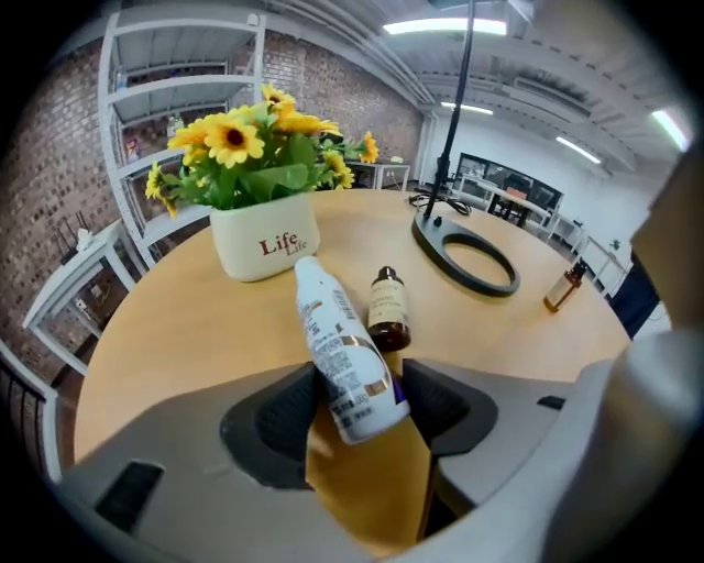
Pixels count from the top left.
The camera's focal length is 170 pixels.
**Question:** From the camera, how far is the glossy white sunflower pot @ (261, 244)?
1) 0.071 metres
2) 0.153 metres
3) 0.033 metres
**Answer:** 2

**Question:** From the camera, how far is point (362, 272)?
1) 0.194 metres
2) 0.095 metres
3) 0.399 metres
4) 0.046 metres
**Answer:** 1

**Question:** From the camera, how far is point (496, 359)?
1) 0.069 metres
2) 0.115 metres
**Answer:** 2

